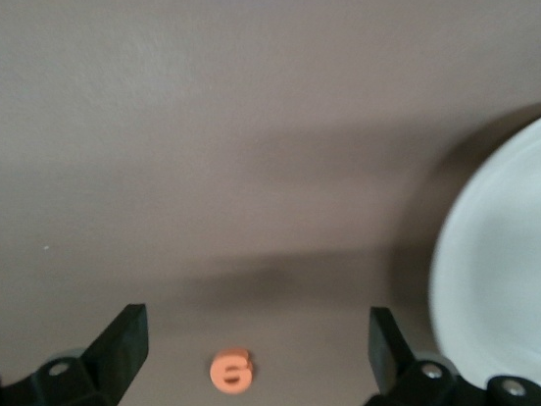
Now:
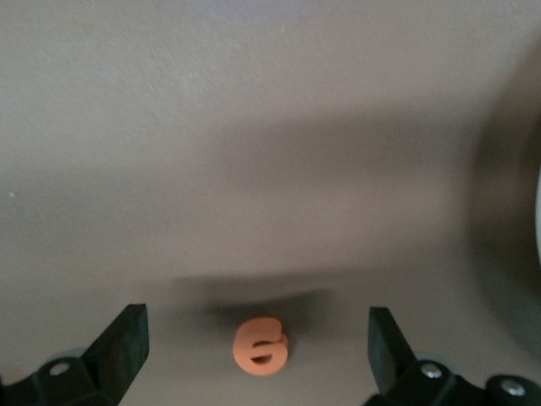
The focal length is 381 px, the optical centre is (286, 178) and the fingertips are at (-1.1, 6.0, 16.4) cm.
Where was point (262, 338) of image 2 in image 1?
[233, 365]
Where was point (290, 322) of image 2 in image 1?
[255, 351]
